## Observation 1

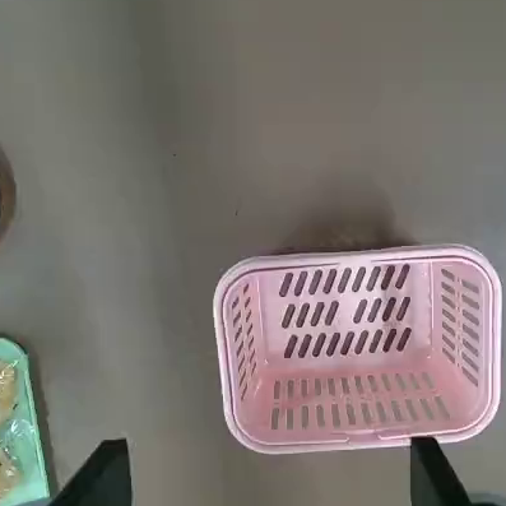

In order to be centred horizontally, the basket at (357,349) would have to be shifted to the left.
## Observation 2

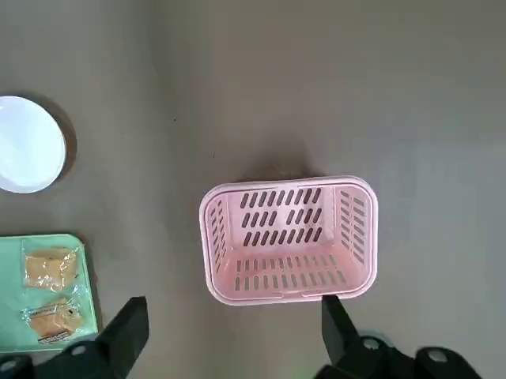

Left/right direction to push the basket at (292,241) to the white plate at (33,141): left.
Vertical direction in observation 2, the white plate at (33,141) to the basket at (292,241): down.
